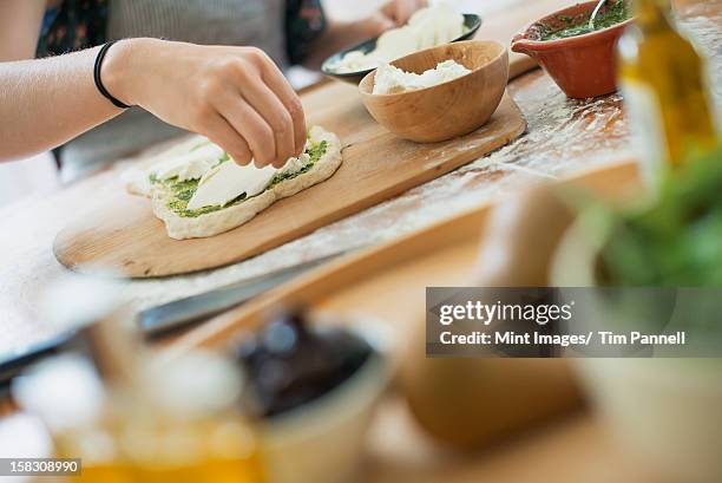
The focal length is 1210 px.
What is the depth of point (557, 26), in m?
1.14
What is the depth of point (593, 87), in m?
1.08
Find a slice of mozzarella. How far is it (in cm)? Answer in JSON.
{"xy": [230, 184], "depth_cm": 107.7}
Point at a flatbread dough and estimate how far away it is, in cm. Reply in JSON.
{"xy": [247, 204], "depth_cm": 104.4}
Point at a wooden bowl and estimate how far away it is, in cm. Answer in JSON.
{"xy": [444, 97], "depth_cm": 104.2}
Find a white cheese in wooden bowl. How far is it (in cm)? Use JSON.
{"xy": [413, 79], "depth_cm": 107.1}
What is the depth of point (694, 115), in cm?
71.2
